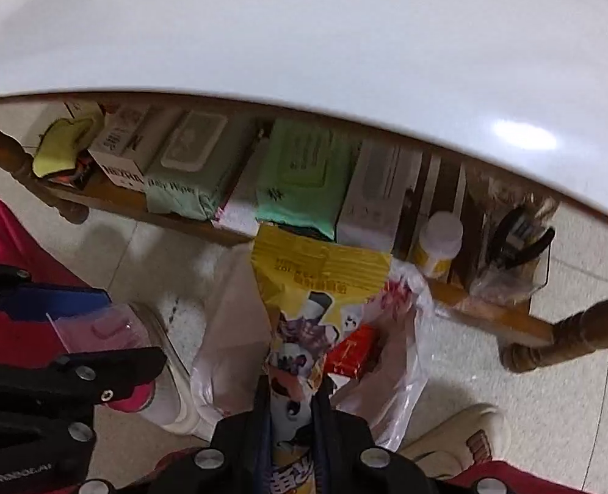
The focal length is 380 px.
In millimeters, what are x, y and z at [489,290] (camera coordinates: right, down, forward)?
(222, 46, 409)

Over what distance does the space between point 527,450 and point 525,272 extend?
0.360 m

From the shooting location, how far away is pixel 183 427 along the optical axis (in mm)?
536

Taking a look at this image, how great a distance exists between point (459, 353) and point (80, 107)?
2.517ft

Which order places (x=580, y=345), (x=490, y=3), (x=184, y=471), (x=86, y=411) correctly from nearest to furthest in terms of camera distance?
(x=184, y=471) < (x=86, y=411) < (x=490, y=3) < (x=580, y=345)

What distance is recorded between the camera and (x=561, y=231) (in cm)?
64.0

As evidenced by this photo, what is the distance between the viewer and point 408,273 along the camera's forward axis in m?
0.394

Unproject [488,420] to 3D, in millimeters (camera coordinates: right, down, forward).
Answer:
(282, 252, 473)

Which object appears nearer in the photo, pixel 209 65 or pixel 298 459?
pixel 298 459

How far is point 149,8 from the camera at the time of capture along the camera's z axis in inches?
6.47

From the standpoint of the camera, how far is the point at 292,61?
130 millimetres

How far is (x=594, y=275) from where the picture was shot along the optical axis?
599mm

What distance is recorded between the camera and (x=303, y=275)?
9.7 cm

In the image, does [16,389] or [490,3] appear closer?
[16,389]

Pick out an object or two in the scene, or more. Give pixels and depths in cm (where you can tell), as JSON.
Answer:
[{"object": "white plastic bag", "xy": [406, 386], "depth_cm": 34.4}, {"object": "flattened yellow snack wrapper", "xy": [318, 275], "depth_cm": 9.7}, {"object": "bench", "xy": [353, 12], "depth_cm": 14.1}, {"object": "clear cup", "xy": [102, 328]}]

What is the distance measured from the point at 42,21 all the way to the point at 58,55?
8.8 centimetres

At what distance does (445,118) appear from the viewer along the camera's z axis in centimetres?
11.6

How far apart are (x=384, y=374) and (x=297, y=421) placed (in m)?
0.346
